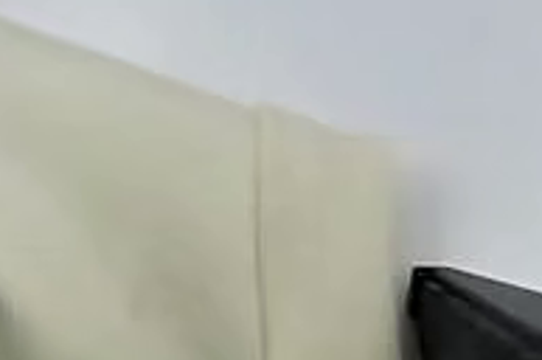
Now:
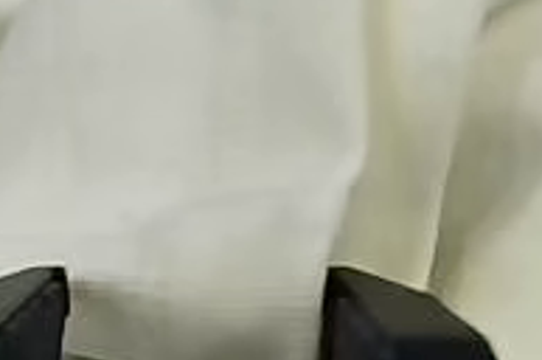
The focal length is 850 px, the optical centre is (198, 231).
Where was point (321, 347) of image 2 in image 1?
on the gripper
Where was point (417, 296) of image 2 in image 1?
on the gripper
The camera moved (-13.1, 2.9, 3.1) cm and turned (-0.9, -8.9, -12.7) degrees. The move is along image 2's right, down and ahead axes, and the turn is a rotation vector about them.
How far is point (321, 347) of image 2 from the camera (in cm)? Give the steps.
In image 1: it moves with the camera, so can't triangulate
Estimated depth ≈ 9.3 cm
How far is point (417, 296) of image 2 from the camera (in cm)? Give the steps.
In image 1: it moves with the camera, so can't triangulate
Estimated depth ≈ 8.6 cm
